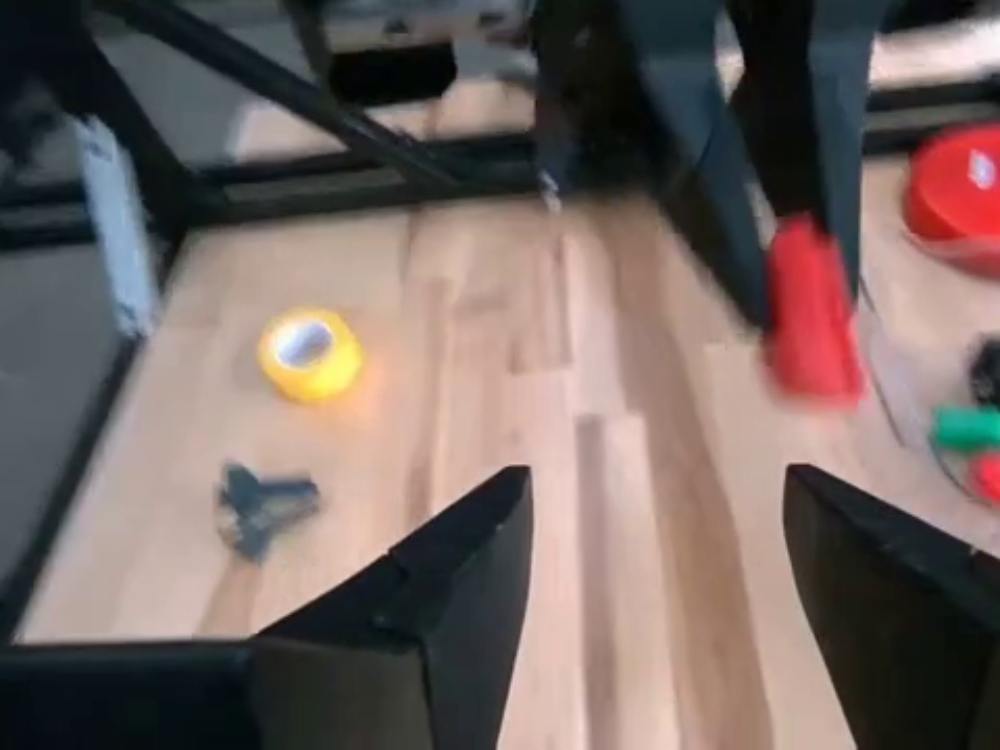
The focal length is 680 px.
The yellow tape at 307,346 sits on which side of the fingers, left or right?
left
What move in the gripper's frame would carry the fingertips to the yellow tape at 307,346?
left by 21.8 cm, then down by 9.2 cm, then forward by 35.1 cm
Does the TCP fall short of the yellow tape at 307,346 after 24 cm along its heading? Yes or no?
yes
